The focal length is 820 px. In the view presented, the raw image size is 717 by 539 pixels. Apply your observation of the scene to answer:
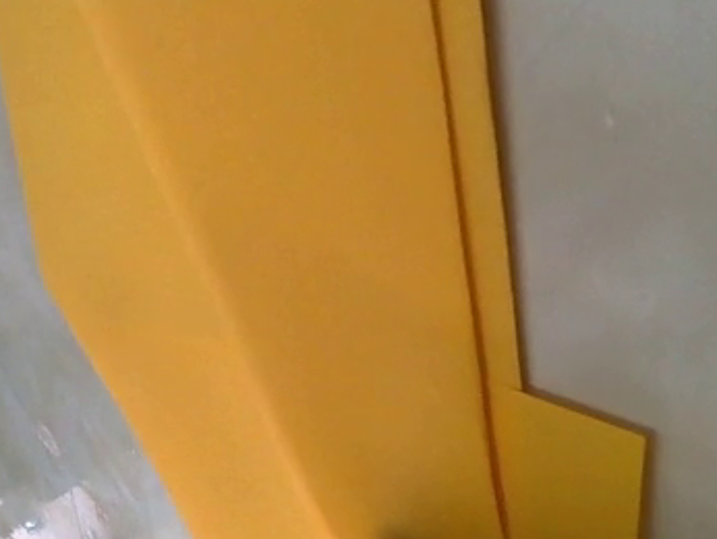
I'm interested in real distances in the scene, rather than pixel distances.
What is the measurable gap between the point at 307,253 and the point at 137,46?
0.032 metres

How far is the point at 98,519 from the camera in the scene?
0.162 meters

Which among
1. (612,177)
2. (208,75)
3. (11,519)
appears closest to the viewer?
(612,177)

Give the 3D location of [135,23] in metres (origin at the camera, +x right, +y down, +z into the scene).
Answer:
(-0.024, -0.027, 0.090)

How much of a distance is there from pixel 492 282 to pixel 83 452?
115 mm

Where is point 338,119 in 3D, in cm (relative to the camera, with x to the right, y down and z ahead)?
(-0.2, -1.3, 7.2)

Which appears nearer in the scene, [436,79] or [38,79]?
[436,79]

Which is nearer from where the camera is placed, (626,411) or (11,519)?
(626,411)

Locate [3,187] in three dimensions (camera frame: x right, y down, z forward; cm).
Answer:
(-6.4, -1.5, 14.8)

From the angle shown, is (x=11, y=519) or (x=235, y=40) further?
(x=11, y=519)

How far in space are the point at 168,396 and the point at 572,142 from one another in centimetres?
7.7

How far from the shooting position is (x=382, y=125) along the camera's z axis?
6.9 cm

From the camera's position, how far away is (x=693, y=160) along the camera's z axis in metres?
0.055

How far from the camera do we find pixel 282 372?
91 mm

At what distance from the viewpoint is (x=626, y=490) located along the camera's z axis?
66mm

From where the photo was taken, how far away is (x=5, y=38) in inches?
4.88

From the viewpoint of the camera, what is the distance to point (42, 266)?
142 millimetres

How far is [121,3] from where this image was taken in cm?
9.1

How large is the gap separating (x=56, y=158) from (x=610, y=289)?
0.293 feet

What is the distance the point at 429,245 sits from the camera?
2.75 inches

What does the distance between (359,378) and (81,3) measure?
57 mm

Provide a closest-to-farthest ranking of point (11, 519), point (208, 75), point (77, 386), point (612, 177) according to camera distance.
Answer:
point (612, 177) < point (208, 75) < point (77, 386) < point (11, 519)
